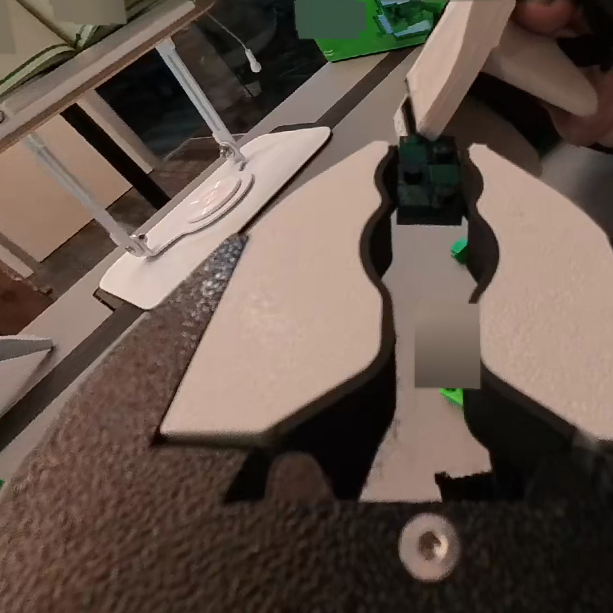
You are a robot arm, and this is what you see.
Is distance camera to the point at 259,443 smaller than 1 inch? no
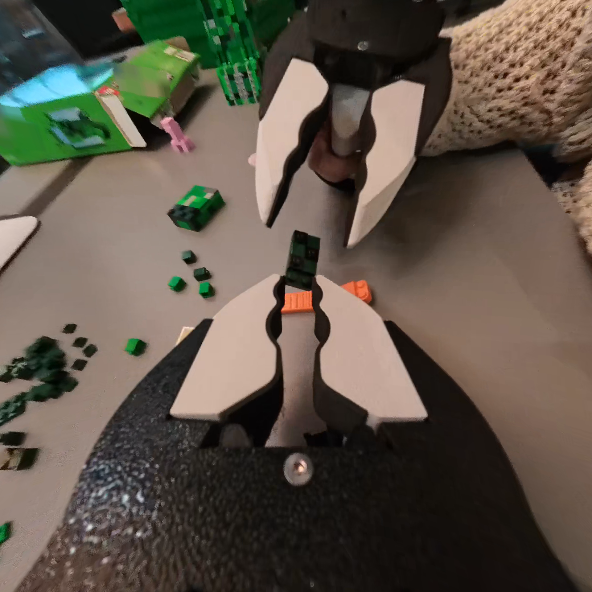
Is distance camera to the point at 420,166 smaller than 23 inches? yes
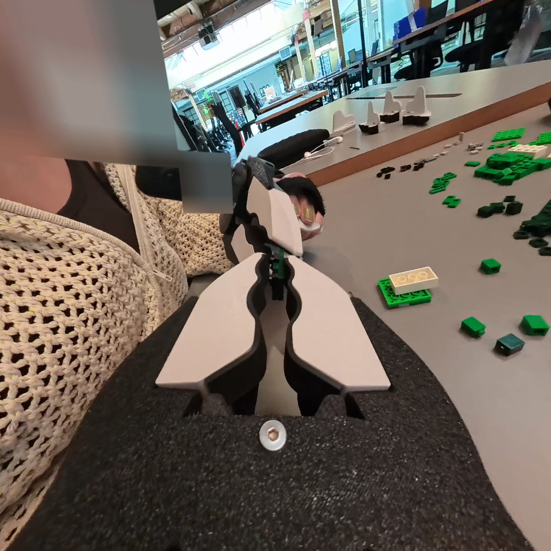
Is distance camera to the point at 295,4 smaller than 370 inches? yes
